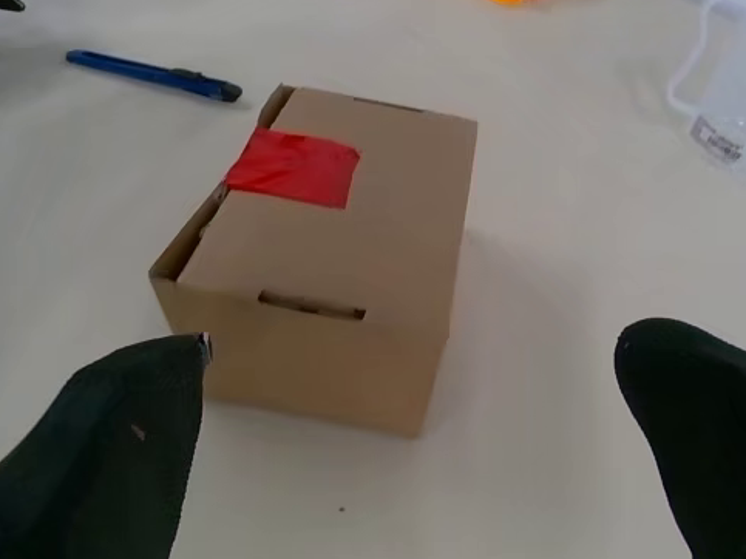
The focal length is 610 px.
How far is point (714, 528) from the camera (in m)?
0.074
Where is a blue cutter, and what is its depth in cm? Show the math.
Position in the image: (181, 79)
Edges: (70, 51), (239, 94)
Size in pixels = sqrt((239 - 70)**2 + (94 - 51)**2) = 174 px
True size ~ 11.1 cm
Distance from the camera = focal length * true size / size in pixels = 610 * 11.1 / 174 = 38.9 cm
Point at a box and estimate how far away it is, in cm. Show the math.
Position in the image: (322, 303)
Edges: (184, 227), (455, 281)
Size in pixels = sqrt((455 - 184)**2 + (281 - 227)**2) = 276 px
True size ~ 8.9 cm
Distance from the camera = focal length * true size / size in pixels = 610 * 8.9 / 276 = 19.7 cm
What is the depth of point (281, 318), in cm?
18.7
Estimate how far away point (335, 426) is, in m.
0.232
